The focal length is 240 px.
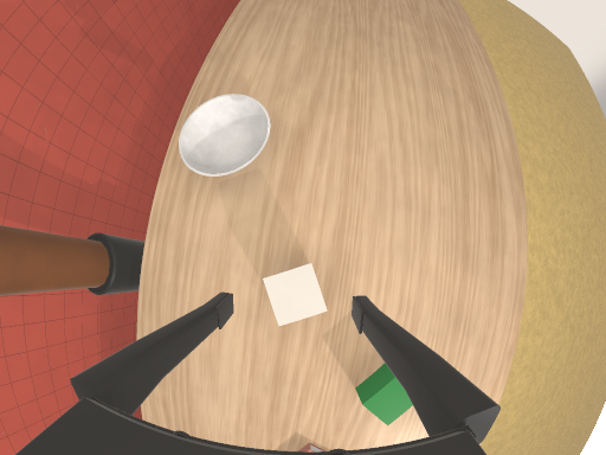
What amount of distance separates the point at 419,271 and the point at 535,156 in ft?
6.032

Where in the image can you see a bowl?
(224, 135)

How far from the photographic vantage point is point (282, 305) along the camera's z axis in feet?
0.724

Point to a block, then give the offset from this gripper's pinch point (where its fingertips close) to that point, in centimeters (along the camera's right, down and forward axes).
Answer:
(384, 395), offset (9.6, 13.0, 5.1)

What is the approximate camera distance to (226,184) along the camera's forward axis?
0.950 feet

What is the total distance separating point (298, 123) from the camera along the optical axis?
11.90 inches

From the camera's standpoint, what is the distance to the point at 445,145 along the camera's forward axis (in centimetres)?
30.0

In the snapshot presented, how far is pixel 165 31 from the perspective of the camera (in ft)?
1.205

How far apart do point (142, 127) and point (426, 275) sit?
0.596m

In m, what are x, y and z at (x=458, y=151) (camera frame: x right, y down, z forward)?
(0.233, -0.114, 0.299)

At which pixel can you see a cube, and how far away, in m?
(295, 294), 0.222 m

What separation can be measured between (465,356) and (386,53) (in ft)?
1.618

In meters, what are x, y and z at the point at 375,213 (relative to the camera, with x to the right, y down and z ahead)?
(0.088, -0.016, 0.284)

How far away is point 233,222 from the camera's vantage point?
11.11 inches

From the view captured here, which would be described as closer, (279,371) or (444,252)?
(279,371)

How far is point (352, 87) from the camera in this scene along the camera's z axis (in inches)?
12.33

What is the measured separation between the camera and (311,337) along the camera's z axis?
0.859 feet

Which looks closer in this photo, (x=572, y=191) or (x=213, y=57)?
(x=213, y=57)

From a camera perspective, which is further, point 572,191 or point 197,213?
point 572,191

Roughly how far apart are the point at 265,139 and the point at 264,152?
1.26 inches
